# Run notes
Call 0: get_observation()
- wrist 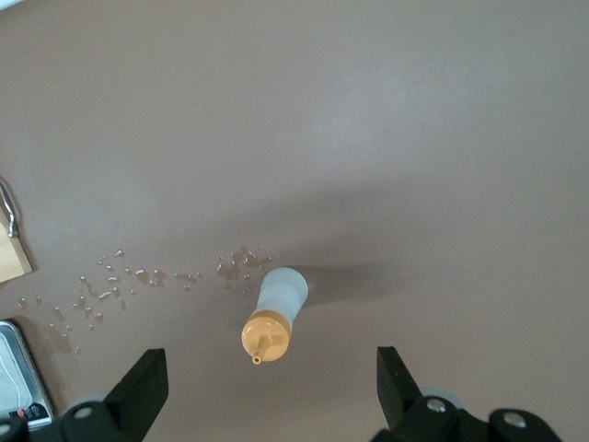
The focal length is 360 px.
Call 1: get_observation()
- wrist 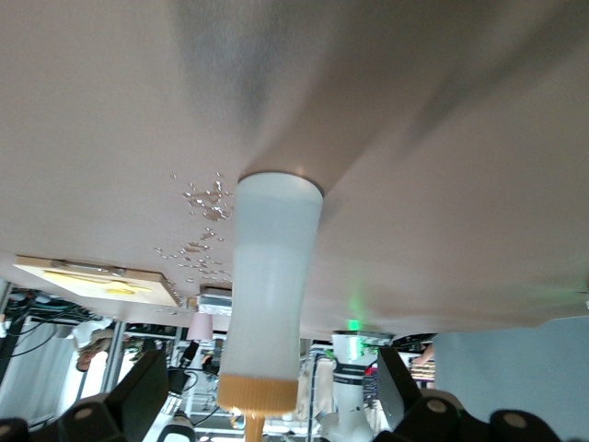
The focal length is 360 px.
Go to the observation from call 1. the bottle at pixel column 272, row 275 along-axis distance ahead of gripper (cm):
8.1
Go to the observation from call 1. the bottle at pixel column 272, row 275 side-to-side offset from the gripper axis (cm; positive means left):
0.5
